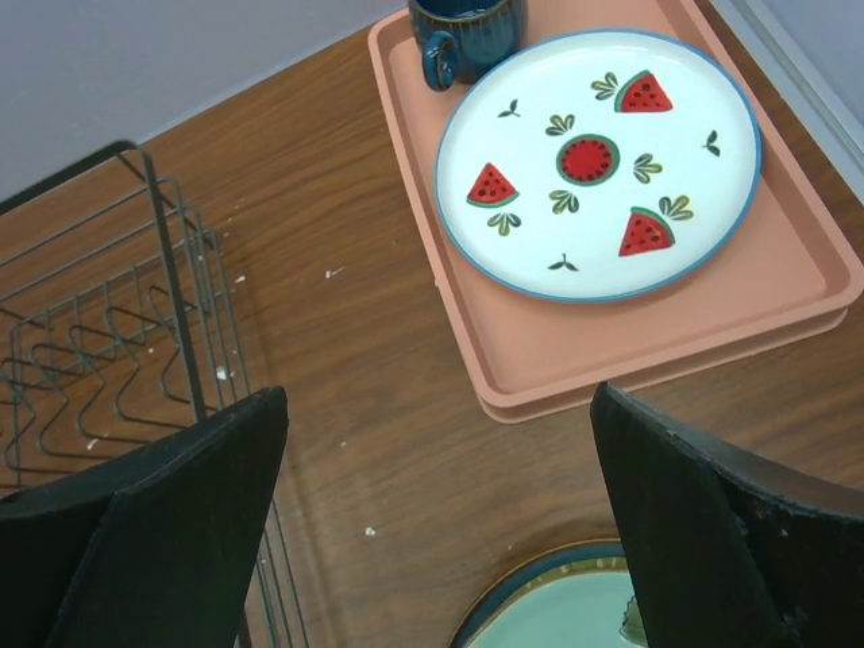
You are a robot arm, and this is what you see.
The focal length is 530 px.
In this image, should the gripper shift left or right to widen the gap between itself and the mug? left
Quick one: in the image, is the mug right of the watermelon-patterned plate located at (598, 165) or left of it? left
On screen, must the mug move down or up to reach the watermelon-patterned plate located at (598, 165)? down
